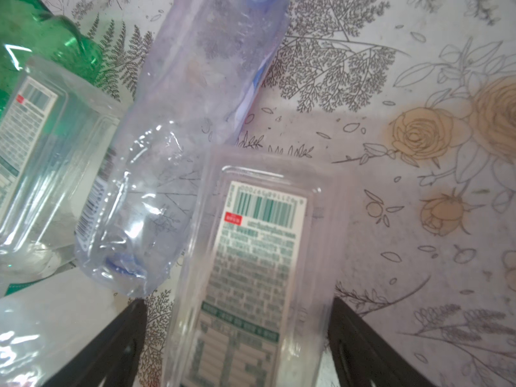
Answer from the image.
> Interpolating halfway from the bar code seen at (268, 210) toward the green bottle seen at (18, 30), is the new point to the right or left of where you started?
Left.
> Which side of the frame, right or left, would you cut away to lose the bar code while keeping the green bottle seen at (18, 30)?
Right.
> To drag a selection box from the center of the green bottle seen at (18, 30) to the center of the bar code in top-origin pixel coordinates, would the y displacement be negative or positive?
Positive.
